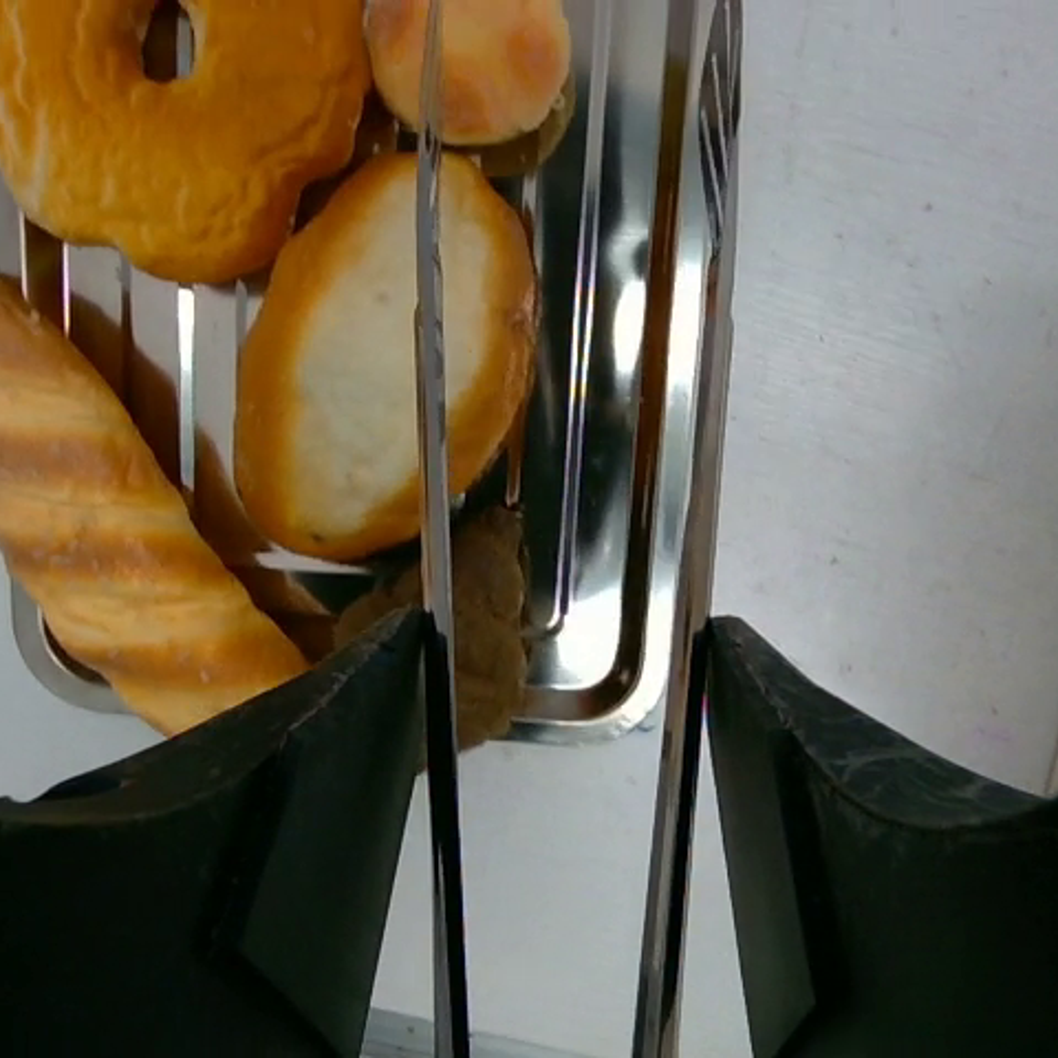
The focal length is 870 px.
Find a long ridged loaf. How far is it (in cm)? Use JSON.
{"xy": [84, 508], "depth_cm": 29.3}
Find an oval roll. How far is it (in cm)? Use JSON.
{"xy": [362, 366], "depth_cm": 26.9}
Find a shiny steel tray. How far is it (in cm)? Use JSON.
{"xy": [613, 441], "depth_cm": 33.3}
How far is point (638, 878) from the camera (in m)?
0.368
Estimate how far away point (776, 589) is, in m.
0.346
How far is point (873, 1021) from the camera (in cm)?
6.8
